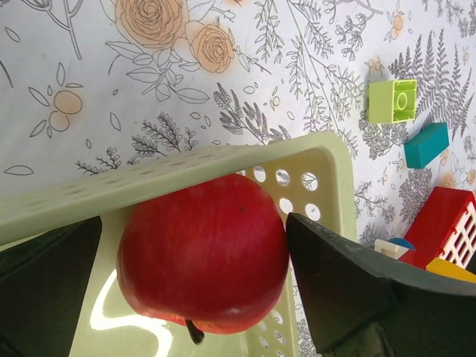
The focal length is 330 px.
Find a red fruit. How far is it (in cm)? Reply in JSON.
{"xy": [202, 255], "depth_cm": 11.6}
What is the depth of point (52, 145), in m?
0.154
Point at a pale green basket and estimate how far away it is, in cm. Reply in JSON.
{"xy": [302, 171], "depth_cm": 14.4}
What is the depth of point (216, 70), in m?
0.192
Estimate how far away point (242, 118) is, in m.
0.205
